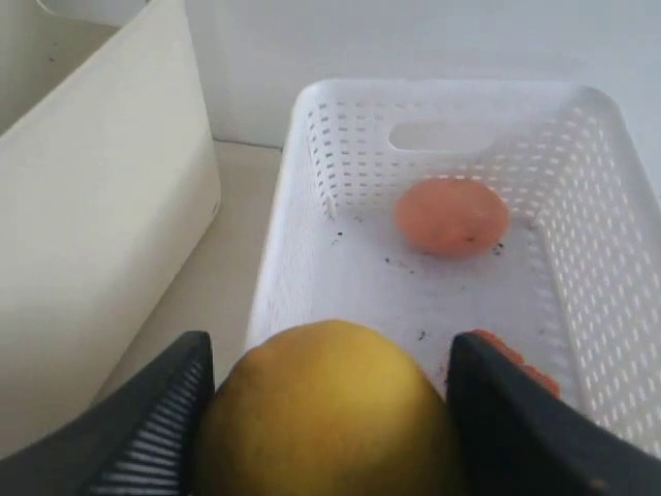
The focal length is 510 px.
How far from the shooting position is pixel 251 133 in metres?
0.349

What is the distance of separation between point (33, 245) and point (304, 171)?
0.385ft

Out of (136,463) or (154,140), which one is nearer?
(136,463)

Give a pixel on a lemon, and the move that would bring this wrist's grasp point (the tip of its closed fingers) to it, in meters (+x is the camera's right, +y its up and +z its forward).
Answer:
(325,424), offset (-0.002, 0.002, -0.037)

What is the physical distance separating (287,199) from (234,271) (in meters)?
0.093

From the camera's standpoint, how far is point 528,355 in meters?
0.246

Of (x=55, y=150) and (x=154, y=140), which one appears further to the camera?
(x=154, y=140)

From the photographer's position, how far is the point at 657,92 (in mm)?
258

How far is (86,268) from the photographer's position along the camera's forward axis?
20.1cm

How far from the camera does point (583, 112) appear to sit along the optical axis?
0.241m

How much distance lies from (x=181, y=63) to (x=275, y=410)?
18.5 centimetres

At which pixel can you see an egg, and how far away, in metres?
[452, 214], 0.266 metres

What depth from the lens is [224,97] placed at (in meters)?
0.330

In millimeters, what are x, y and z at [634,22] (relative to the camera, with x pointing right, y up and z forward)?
(140, 94, 235)

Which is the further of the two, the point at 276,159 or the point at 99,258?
the point at 276,159

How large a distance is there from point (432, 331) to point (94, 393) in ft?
0.534

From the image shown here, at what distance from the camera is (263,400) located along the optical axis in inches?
3.47

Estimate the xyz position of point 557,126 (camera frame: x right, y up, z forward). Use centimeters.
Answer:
(11.2, 4.9, 25.1)

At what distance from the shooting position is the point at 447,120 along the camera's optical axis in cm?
25.6
